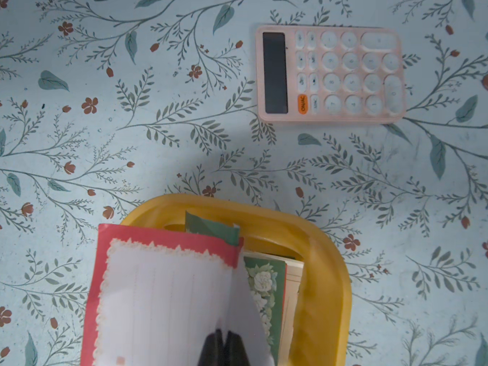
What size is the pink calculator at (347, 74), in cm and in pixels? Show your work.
True size ≈ 14.2 cm
Opposite edges: (257, 73), (403, 76)
Size in pixels = sqrt((403 - 257)^2 + (76 - 73)^2) = 146 px
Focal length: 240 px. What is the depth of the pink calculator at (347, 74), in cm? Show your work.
Depth = focal length * true size / size in pixels = 240 * 14.2 / 146 = 23.3 cm
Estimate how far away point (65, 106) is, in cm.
24.0
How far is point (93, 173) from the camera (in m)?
0.23
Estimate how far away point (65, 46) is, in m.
0.25
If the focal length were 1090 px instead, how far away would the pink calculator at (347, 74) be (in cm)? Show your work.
Depth = focal length * true size / size in pixels = 1090 * 14.2 / 146 = 106.0 cm
